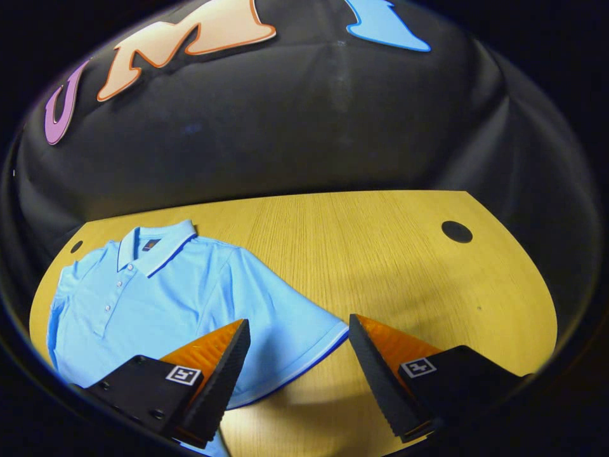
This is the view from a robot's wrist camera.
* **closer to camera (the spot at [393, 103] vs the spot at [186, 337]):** The spot at [186, 337]
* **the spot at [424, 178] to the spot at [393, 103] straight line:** 0.192 m
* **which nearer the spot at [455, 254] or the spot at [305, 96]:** The spot at [455, 254]
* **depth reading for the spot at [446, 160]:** 0.346 m
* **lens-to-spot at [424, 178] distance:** 0.372 m
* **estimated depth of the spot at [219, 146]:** 0.296 m
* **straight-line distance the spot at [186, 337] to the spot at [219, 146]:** 0.318 m
